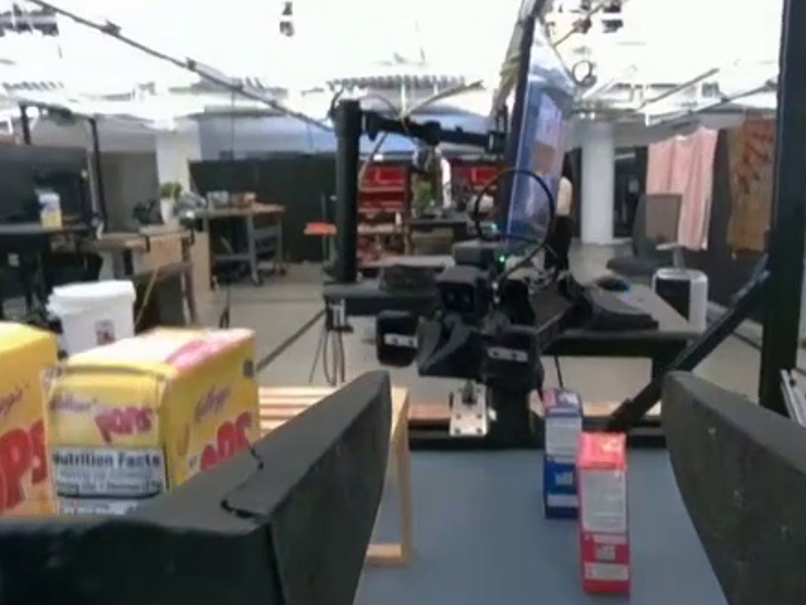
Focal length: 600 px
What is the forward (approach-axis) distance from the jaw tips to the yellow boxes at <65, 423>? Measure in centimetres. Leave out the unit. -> 5.4
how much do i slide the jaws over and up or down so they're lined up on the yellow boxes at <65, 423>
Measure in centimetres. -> left: 13.2; down: 4.1
